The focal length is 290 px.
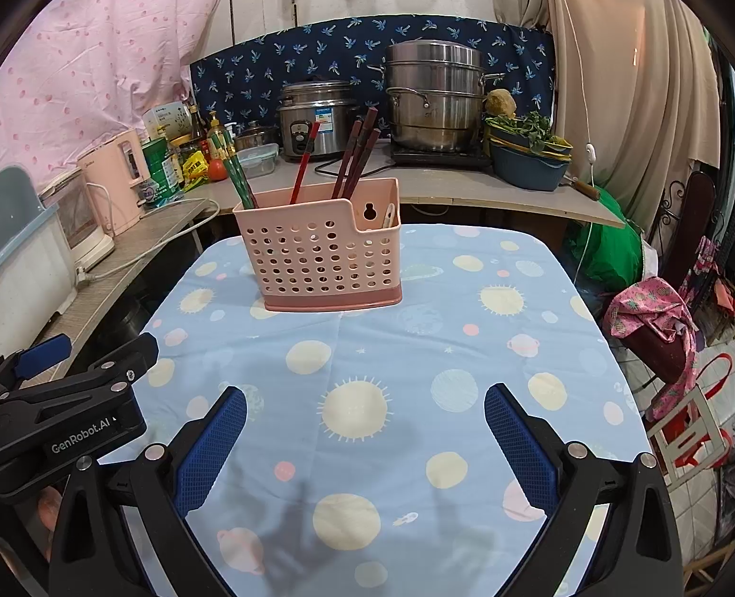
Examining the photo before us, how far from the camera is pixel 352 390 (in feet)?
0.924

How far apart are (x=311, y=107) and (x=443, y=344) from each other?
0.759 meters

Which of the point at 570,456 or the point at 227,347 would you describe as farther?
the point at 227,347

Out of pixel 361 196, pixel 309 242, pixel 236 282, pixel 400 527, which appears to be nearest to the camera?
pixel 400 527

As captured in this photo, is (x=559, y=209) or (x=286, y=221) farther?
(x=559, y=209)

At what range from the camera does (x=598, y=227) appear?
2.187ft

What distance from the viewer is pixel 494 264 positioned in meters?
0.430

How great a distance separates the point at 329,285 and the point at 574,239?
807 millimetres

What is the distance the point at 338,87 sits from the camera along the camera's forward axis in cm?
71.2

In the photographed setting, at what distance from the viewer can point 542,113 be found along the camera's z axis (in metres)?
0.758

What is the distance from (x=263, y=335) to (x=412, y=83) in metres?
0.690

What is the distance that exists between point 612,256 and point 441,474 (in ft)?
2.852

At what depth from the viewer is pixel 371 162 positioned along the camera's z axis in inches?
31.08

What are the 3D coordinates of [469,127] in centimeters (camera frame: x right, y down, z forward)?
(27.7, -47.0, 67.3)

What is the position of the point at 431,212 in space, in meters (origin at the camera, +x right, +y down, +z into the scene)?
(0.144, -0.194, 0.638)

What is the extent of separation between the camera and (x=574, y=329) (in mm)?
314

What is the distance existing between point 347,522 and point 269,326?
0.251 meters

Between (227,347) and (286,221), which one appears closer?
(286,221)

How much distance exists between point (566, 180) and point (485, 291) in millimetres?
667

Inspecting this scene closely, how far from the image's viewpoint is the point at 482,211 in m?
0.629

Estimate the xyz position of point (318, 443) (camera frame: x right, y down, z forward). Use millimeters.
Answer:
(-44, 130, 240)

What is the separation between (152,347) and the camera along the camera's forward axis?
13.0 cm

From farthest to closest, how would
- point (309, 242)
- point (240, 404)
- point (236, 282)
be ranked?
point (236, 282), point (309, 242), point (240, 404)
